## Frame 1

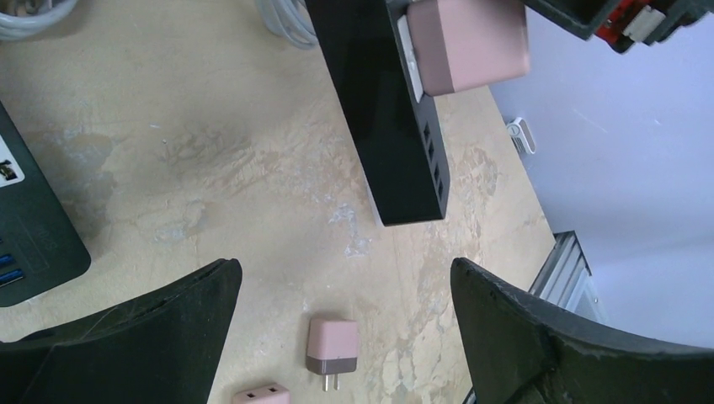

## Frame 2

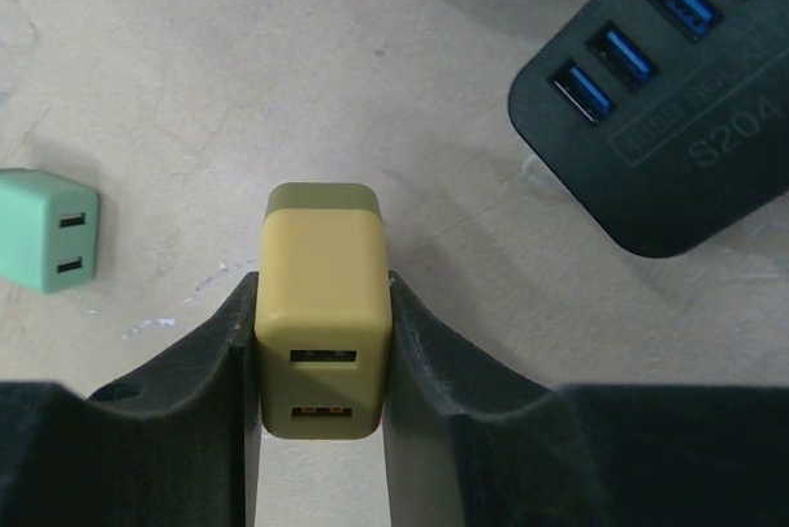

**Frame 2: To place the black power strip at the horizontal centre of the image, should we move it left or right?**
left

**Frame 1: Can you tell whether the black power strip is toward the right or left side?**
left

